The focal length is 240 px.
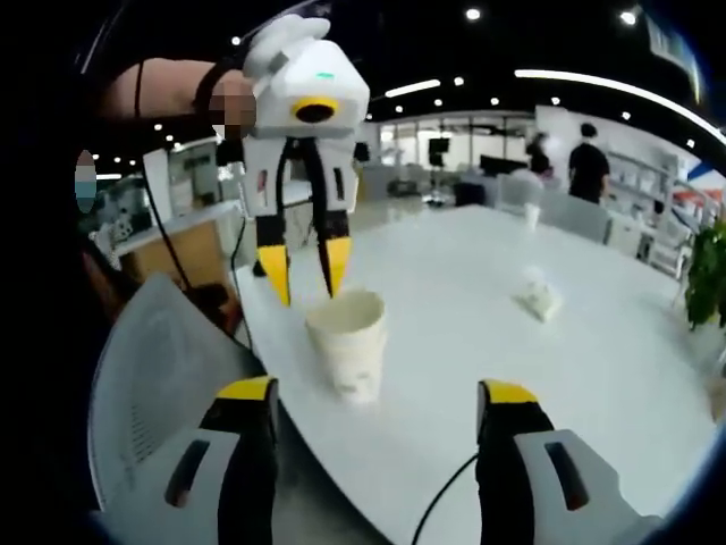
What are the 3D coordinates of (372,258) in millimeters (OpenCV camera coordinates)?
(-7, -44, 589)

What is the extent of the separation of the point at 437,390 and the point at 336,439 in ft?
0.41

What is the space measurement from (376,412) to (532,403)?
186mm

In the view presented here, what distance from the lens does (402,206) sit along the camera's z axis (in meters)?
4.65

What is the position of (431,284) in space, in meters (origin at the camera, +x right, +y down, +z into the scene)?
(0.110, 0.016, 0.464)

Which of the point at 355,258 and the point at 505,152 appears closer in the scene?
the point at 355,258

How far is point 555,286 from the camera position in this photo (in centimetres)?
43.0

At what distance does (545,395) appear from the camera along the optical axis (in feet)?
0.69

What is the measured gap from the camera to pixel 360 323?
0.24 m

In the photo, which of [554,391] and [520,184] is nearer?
[554,391]

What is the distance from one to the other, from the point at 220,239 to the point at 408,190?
4309 mm

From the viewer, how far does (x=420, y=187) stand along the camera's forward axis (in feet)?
17.12

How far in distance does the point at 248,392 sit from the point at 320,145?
0.17 metres

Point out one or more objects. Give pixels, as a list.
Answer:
- white table (590, 363)

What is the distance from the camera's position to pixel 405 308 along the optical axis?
15.69 inches

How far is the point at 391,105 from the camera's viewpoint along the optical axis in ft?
15.89

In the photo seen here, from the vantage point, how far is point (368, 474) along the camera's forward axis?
6.41 inches

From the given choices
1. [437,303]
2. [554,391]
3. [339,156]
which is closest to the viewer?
[339,156]
